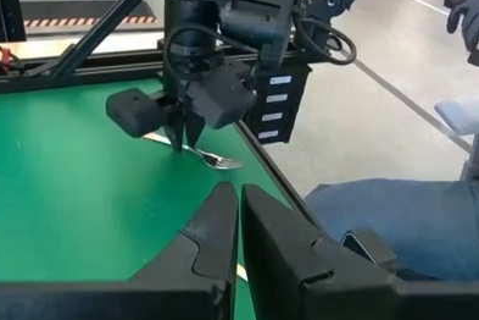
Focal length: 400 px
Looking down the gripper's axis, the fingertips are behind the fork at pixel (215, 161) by 0.357m.
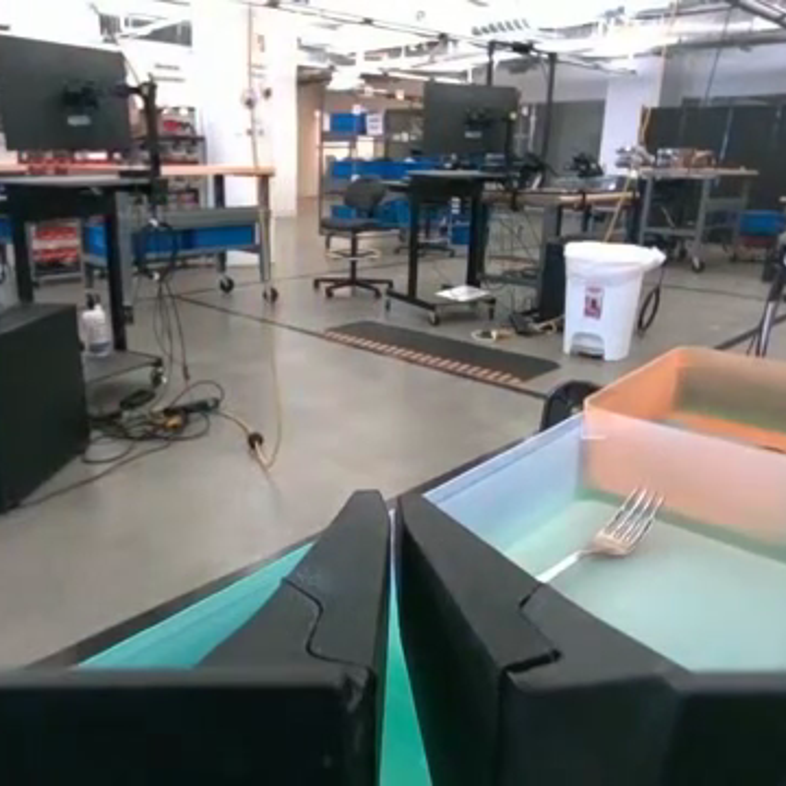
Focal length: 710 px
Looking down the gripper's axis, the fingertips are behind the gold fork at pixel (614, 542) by 0.298m.
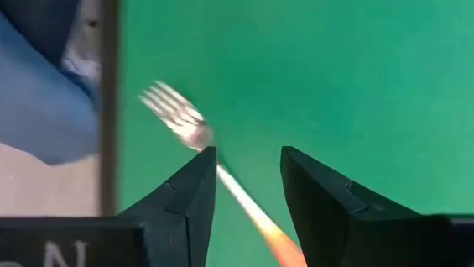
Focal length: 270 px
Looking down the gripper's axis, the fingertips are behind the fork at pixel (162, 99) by 0.092m.
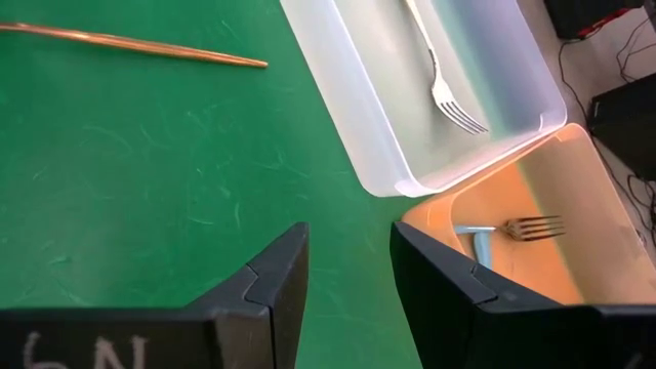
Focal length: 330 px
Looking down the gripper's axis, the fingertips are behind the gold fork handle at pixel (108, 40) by 0.133m.
